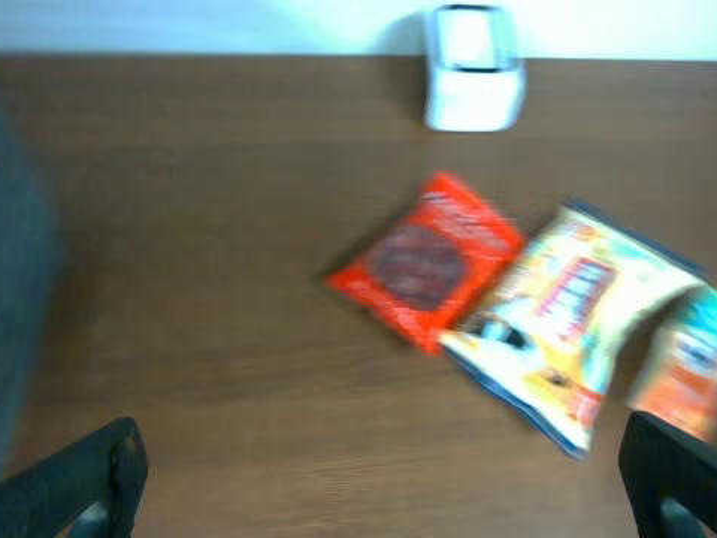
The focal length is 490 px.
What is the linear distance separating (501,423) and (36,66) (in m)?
0.626

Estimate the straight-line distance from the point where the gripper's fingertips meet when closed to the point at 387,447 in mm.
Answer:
299

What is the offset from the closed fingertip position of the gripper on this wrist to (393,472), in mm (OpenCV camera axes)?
(22, 121, 270)

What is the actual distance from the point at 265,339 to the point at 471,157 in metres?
0.300

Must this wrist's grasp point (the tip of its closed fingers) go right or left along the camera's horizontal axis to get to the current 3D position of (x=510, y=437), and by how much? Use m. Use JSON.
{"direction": "right", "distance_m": 0.117}

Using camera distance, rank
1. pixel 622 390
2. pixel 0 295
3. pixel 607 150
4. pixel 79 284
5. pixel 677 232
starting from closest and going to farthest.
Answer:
1. pixel 0 295
2. pixel 622 390
3. pixel 79 284
4. pixel 677 232
5. pixel 607 150

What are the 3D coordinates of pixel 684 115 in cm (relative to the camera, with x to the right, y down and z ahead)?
(42.0, -19.7, 59.6)

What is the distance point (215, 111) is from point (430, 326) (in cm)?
34.6

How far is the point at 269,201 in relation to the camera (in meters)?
0.490

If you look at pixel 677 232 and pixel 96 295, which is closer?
pixel 96 295

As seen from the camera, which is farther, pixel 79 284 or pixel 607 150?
pixel 607 150

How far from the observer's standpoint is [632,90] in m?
0.613

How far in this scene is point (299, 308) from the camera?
1.416 ft

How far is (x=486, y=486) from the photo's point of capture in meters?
0.363

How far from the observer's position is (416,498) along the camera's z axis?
35.7 cm

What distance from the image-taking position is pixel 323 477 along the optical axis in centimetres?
36.2

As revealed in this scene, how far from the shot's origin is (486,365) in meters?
0.386

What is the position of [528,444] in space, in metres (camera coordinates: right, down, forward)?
(0.136, 0.141, 0.380)

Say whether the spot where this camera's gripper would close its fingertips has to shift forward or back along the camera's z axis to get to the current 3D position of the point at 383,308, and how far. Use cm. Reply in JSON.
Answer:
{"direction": "forward", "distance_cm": 31.3}

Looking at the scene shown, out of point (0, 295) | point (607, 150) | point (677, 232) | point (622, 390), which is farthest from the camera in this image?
point (607, 150)

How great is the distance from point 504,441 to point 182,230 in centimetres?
34.2

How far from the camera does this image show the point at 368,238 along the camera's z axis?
0.473 meters

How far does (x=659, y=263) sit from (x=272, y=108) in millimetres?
429

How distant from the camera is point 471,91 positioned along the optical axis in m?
0.511

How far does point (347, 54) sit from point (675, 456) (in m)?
0.620

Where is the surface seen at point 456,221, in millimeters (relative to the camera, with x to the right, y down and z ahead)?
(93, -44, 454)
